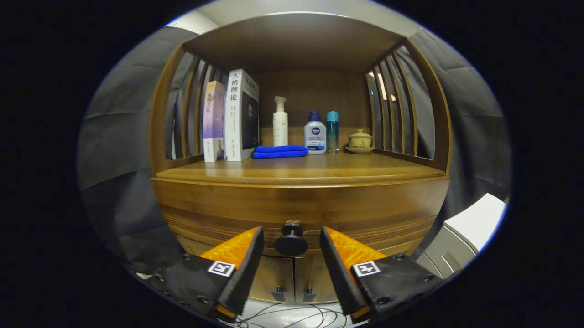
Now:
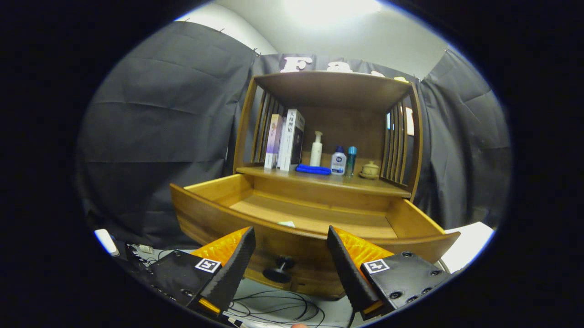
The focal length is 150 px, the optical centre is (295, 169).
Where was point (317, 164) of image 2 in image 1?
[285, 142]
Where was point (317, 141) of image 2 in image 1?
[280, 110]
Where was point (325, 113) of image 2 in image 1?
[286, 76]
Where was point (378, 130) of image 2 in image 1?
[359, 92]
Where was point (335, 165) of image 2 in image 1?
[311, 139]
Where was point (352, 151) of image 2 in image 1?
[332, 117]
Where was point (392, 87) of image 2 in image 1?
[377, 36]
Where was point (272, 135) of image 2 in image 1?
[208, 111]
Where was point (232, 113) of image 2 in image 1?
[173, 101]
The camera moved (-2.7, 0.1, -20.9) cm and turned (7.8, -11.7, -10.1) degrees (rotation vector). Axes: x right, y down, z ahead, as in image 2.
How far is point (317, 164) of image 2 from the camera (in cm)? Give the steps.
Same point in image 1: (285, 142)
Lens distortion: small
With the camera's turn undone = (285, 142) rotated by (-7.8, 11.7, 10.1) degrees = (319, 164)
Disparity in x = 319 - 317 = 2 px, too small to triangulate
Depth ~ 62.2 cm
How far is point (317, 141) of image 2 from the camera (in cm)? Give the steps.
Same point in image 1: (280, 110)
Lens distortion: too large to triangulate
Depth ~ 63.2 cm
